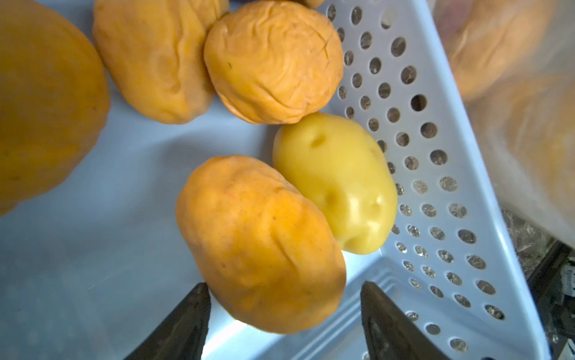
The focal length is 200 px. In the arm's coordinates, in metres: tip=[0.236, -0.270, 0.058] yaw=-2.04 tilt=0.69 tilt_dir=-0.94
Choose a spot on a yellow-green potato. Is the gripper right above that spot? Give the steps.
Yellow-green potato: pixel (328, 155)
Where the gripper would land: (285, 293)
Gap right in the picture ≈ 0.023 m
Gap up in the picture ≈ 0.063 m
Picture right, in the arm's axes = (cos(yaw), sin(yaw)) = (cos(-2.04), sin(-2.04)) = (-0.452, -0.892)
Picture up, in the arm's axes = (-sin(yaw), cos(yaw)) = (0.892, -0.452)
Move = gap right × picture right + gap up × picture up = 0.023 × (-0.452, -0.892) + 0.063 × (0.892, -0.452) = (0.046, -0.049) m
New position = tip + move = (0.236, -0.270) + (0.046, -0.049) = (0.282, -0.319) m
Distance to move = √(0.046² + (-0.049)²) = 0.067 m
Lined up (within 0.02 m)? 0.067 ≥ 0.02, so no
